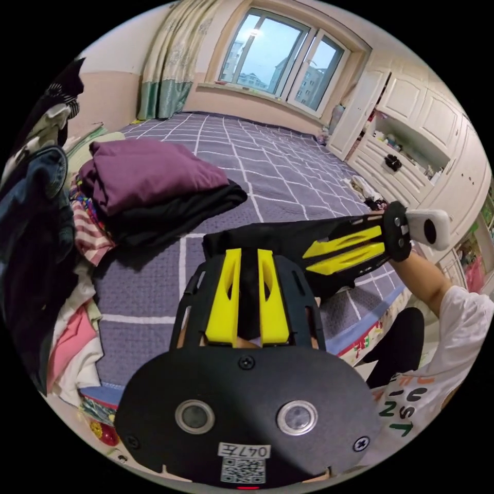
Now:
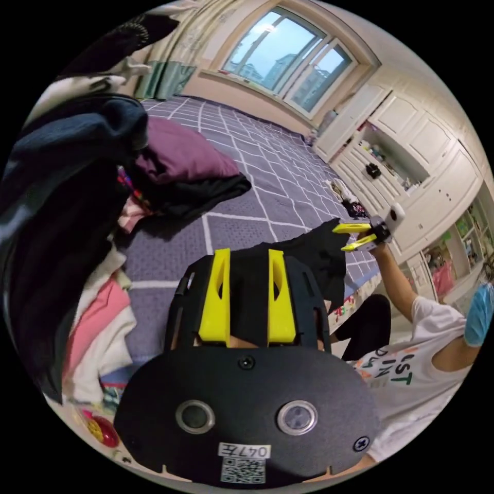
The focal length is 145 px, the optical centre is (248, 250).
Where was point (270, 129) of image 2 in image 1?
[279, 133]
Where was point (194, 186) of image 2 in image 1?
[154, 209]
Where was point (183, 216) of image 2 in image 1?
[149, 244]
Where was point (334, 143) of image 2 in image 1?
[347, 139]
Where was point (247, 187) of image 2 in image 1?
[242, 197]
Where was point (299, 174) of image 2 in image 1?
[312, 175]
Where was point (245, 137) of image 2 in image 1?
[249, 144]
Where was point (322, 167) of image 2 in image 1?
[339, 165]
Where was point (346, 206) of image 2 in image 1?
[369, 205]
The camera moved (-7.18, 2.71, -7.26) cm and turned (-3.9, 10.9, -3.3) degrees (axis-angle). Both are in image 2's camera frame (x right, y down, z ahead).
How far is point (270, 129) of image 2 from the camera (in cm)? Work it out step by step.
Same point in image 1: (279, 133)
Lens distortion: too large to triangulate
Depth by eye ≈ 136.2 cm
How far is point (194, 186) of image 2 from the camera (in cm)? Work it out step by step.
Same point in image 1: (154, 209)
Lens distortion: too large to triangulate
Depth by eye ≈ 21.7 cm
